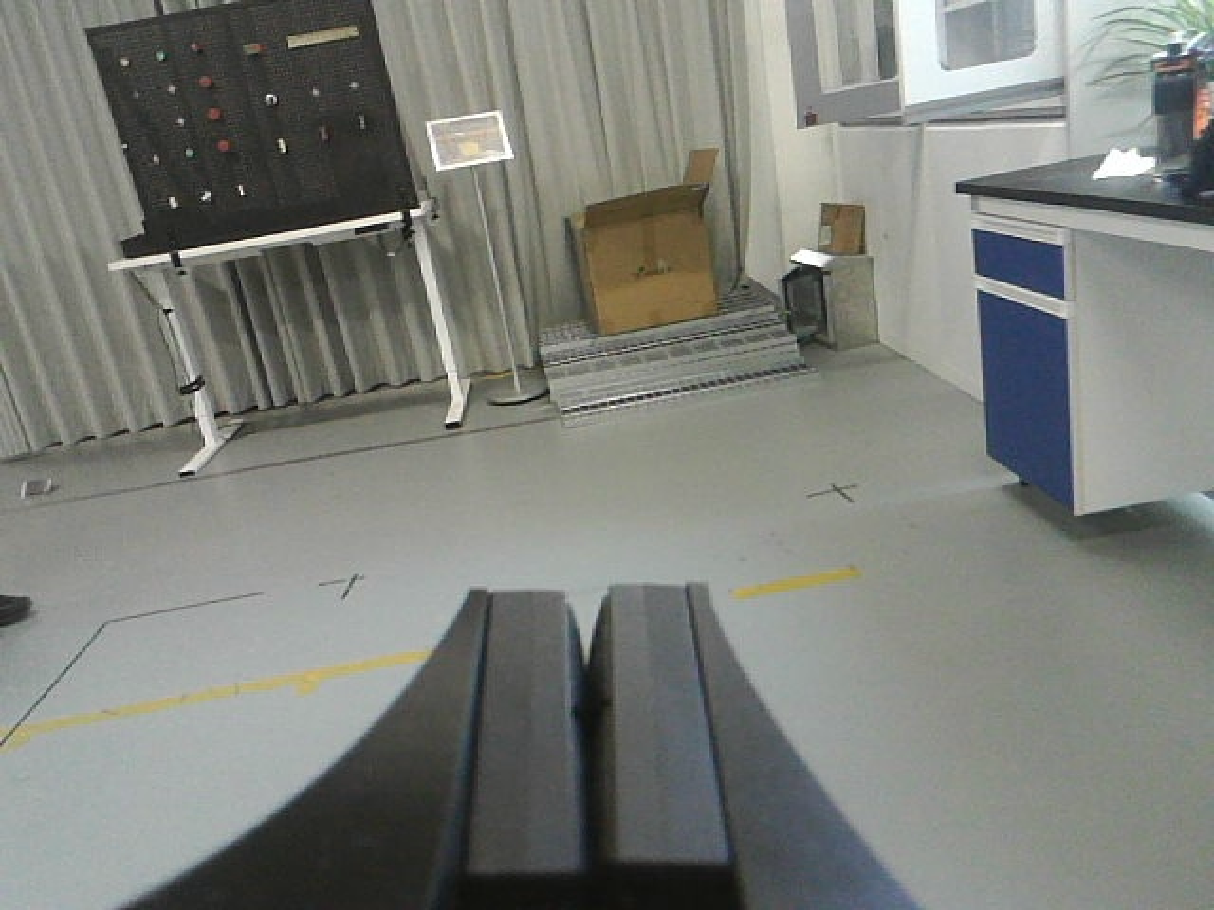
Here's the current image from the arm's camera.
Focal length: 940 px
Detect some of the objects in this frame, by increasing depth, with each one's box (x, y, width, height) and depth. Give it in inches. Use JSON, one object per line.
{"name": "white tissue", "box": [1093, 148, 62, 32], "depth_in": 73.4}
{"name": "blue and white cabinet", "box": [973, 216, 103, 292], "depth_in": 78.2}
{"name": "black pegboard", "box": [87, 0, 330, 256], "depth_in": 131.2}
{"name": "gray metal grate", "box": [541, 286, 271, 141], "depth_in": 139.8}
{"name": "white sign stand", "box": [427, 110, 121, 296], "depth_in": 141.2}
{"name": "white metal frame stand", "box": [108, 199, 362, 279], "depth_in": 143.8}
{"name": "cardboard box", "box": [571, 150, 146, 184], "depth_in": 144.7}
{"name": "cardboard box", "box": [818, 203, 47, 51], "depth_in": 145.8}
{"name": "gray curtain", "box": [0, 0, 747, 457], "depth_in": 161.0}

